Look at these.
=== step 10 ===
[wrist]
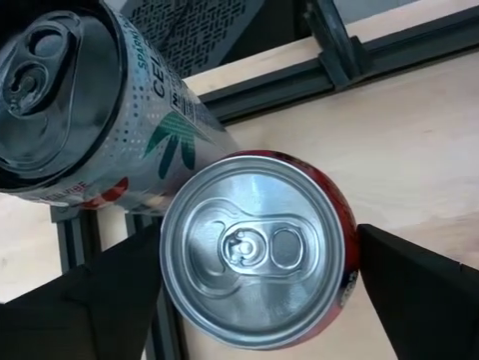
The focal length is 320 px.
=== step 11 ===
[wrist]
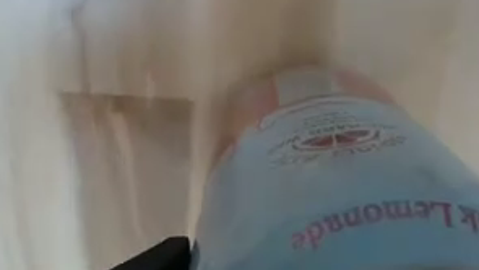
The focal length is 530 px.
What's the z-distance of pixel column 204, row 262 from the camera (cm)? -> about 8.6 cm
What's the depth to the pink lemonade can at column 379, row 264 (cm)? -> about 6.6 cm
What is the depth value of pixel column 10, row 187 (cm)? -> about 17.8 cm
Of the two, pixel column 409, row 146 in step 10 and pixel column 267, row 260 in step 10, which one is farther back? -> pixel column 409, row 146 in step 10
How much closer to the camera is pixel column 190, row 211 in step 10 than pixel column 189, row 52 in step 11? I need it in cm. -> 7.9 cm
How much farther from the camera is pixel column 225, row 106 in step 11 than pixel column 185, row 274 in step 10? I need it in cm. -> 8.7 cm
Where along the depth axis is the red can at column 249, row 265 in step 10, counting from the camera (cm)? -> about 8.6 cm
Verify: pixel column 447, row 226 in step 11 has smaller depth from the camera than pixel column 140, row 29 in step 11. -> yep
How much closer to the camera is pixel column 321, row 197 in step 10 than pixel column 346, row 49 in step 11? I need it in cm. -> 8.9 cm
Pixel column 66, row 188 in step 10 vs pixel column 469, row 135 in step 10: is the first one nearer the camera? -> yep
